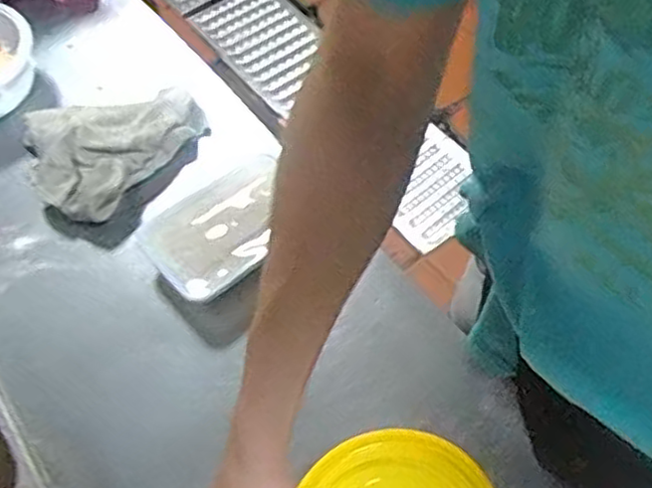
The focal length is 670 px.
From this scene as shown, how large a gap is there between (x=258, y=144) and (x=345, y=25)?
1.553 ft

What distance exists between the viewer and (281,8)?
223.0 centimetres

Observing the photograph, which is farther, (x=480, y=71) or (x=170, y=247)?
(x=170, y=247)

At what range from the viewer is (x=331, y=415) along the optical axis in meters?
0.601

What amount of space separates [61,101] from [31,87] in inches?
1.25

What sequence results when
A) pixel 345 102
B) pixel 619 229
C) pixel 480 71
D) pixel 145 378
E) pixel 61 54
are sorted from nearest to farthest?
1. pixel 619 229
2. pixel 480 71
3. pixel 345 102
4. pixel 145 378
5. pixel 61 54

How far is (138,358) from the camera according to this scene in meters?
0.656

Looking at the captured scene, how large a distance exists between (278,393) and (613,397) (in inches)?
8.14

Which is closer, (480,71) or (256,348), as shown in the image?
(480,71)

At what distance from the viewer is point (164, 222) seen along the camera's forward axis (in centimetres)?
69.0

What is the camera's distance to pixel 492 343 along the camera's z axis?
0.482 meters

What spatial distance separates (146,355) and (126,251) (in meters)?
0.124

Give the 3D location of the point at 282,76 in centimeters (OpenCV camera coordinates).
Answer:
(-11.7, -48.9, 204.7)

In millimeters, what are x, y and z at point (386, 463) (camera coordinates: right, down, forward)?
(46, 165, 494)

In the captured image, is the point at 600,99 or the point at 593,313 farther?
the point at 593,313

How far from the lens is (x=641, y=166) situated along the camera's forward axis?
25.8 centimetres

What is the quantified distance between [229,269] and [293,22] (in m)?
1.728

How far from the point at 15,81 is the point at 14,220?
16.6 centimetres

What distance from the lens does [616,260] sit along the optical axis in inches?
12.28

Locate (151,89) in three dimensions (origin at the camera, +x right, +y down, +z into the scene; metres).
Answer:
(-0.206, -0.186, 0.880)

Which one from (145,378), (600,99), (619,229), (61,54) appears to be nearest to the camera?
(600,99)

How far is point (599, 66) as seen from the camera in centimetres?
24.0

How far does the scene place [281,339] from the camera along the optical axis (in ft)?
1.398
